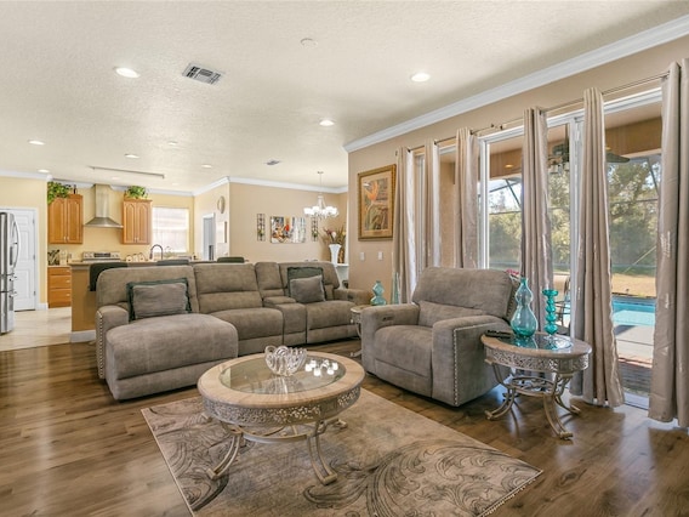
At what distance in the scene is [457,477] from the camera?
199 centimetres

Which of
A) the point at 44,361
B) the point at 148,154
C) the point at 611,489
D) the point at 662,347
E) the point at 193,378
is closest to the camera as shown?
the point at 611,489

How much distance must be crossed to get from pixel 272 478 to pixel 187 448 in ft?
2.11

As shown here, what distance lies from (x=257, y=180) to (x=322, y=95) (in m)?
4.73

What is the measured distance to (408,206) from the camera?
4.71 metres

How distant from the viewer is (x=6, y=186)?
747 centimetres

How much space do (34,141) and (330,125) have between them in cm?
426

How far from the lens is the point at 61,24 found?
2.65m

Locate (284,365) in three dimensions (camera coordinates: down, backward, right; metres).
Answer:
(0.63, -2.25, -0.35)

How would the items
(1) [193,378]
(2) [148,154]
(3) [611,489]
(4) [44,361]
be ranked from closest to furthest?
(3) [611,489], (1) [193,378], (4) [44,361], (2) [148,154]

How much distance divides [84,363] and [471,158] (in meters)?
4.58

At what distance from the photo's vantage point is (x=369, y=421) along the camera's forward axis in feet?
8.69

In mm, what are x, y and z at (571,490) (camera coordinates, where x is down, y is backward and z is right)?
(1146, -1886, 1122)

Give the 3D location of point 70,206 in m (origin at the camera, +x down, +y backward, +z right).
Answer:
(-1.13, -8.44, -5.99)

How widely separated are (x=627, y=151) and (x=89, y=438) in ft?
14.6

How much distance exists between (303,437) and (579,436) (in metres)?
1.79

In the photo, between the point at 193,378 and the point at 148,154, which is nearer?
the point at 193,378

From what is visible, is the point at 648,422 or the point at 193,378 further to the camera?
the point at 193,378

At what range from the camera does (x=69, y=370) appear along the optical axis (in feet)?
12.5

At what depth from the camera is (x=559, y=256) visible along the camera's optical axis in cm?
345

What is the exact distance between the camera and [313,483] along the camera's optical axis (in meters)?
1.95

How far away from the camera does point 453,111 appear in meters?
4.21
